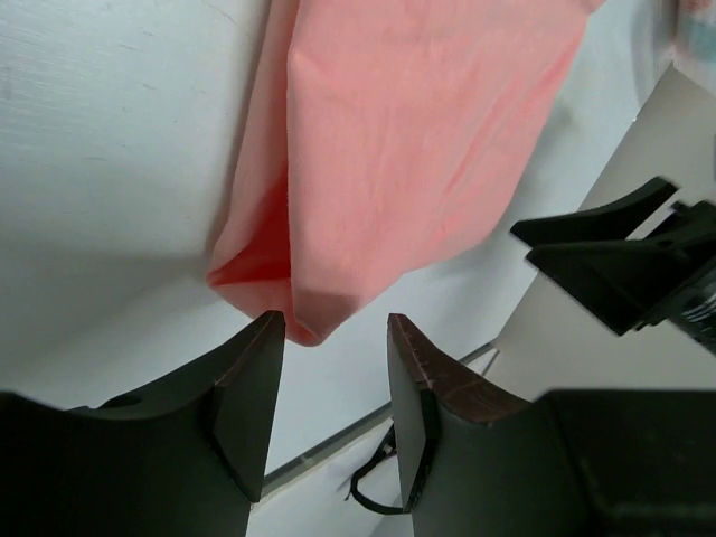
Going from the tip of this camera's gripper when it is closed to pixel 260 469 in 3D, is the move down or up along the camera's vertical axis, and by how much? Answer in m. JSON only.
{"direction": "down", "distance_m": 0.032}

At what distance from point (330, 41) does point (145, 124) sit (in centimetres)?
6.1

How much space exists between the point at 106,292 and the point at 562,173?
478 millimetres

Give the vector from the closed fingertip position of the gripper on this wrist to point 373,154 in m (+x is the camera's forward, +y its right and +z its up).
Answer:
(0.020, 0.014, 0.062)

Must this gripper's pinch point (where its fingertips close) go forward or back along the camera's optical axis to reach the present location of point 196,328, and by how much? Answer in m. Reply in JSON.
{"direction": "forward", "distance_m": 0.034}

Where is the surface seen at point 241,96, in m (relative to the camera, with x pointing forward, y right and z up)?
(0.138, -0.034, 0.055)

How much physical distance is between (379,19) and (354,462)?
0.467 m

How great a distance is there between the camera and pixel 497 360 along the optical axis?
0.804 metres

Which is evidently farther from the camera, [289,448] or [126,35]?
[289,448]

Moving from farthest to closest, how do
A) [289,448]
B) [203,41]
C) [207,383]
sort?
[289,448] > [203,41] > [207,383]

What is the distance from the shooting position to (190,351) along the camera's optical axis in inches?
7.44

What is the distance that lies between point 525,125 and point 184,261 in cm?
21.9

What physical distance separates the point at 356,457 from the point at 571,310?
44.9 cm

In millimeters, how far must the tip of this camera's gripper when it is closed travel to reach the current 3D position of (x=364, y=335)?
180

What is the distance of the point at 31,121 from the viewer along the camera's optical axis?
0.101 metres

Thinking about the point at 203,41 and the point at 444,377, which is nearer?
the point at 444,377

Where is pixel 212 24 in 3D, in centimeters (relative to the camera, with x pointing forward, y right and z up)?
(11.8, -3.7, 6.8)

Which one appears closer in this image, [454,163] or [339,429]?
[454,163]

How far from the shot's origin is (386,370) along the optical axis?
417 mm

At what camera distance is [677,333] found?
25.13 inches

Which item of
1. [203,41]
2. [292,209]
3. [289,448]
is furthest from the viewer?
[289,448]

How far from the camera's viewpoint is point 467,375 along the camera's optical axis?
0.091m

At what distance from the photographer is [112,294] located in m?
0.143

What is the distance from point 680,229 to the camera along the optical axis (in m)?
0.295

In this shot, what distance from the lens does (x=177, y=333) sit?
0.177 metres

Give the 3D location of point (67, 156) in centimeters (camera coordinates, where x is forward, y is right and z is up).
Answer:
(11.0, -7.1, 3.0)

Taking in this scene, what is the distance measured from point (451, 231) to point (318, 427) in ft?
0.677
